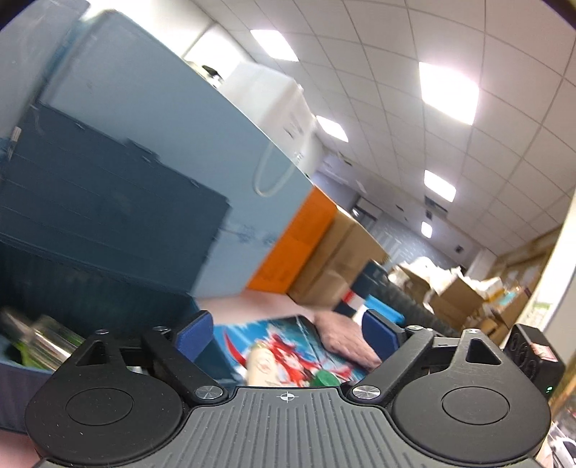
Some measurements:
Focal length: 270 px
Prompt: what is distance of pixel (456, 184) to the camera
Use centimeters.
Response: around 339 centimeters

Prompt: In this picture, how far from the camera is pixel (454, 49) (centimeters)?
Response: around 132 centimeters

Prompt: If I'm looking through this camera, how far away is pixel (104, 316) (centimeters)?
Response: around 20 centimeters

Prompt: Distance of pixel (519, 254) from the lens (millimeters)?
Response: around 3177 millimeters

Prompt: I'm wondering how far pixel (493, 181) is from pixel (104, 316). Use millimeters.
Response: around 3698 millimeters

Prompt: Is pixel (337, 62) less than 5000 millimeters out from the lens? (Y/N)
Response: Y

